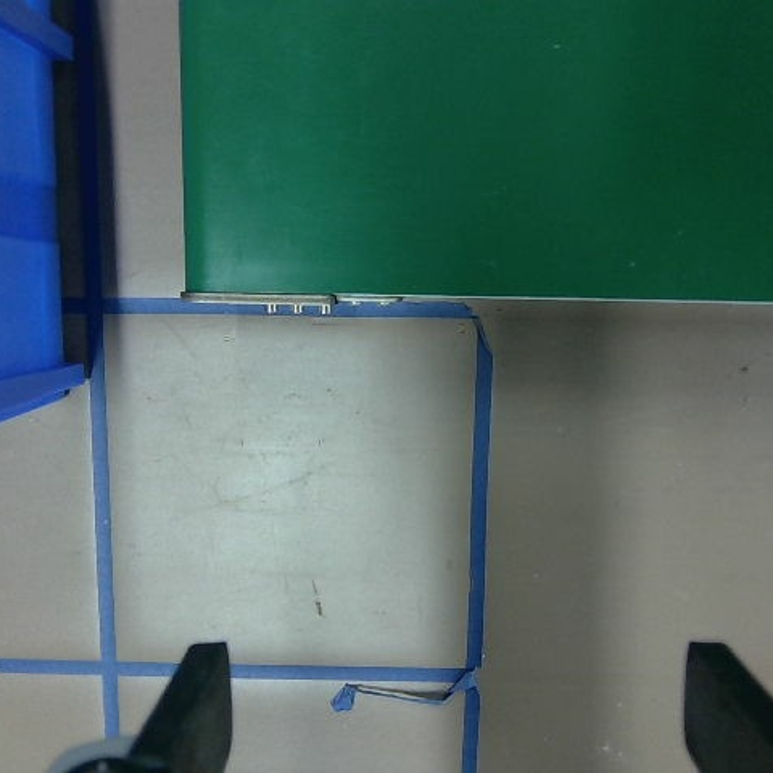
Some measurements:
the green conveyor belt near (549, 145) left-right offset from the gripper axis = right 5.7 cm
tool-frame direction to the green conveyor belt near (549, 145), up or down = up
